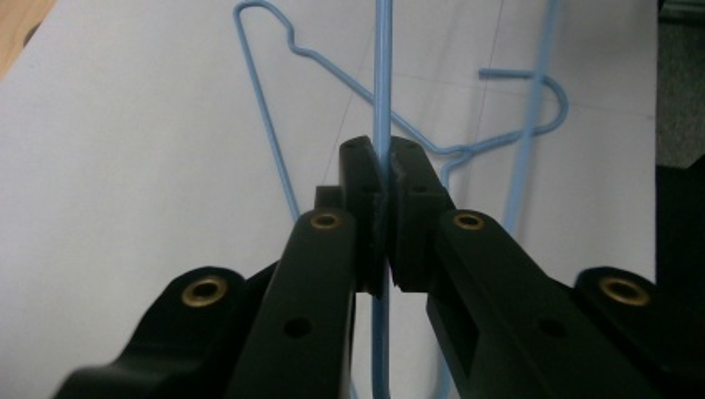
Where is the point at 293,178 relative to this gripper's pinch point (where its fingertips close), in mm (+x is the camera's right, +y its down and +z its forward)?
(-45, -10, 139)

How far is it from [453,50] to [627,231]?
166mm

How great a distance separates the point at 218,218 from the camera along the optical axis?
0.793 ft

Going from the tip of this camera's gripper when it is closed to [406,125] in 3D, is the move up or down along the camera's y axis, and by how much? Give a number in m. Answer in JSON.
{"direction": "up", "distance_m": 0.046}

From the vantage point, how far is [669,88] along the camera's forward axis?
0.864 metres

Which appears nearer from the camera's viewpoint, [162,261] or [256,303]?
[256,303]

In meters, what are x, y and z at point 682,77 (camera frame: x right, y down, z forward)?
(0.802, -0.298, 0.872)

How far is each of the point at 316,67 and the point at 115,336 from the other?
0.746ft

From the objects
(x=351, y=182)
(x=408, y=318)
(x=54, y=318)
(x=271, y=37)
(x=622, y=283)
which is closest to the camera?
(x=622, y=283)

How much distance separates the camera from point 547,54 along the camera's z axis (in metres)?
0.257

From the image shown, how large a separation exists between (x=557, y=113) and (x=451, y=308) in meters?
0.217

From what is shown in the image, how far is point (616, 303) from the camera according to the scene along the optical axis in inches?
2.41

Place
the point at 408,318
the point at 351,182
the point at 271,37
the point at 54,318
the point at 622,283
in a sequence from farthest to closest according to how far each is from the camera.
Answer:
the point at 271,37
the point at 54,318
the point at 408,318
the point at 351,182
the point at 622,283

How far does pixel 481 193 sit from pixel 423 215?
15.6cm

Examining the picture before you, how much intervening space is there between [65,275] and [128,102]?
0.136 meters

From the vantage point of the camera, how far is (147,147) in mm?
267

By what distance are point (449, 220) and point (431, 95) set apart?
0.638ft

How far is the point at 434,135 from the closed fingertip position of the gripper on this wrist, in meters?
0.152

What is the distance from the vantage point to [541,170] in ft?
0.752

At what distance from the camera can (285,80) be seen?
0.275 m

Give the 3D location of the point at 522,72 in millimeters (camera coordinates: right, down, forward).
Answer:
(119, -89, 251)

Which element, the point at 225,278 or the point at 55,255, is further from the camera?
the point at 55,255

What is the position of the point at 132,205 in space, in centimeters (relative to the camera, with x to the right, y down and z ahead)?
(-15.5, 0.4, 25.2)

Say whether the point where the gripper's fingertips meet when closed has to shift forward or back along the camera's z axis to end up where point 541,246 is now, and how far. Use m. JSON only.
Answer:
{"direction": "forward", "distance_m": 0.106}

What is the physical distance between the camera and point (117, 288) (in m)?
0.232

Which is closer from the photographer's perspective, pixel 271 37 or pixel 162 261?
pixel 162 261

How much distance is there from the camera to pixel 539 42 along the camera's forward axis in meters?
0.261
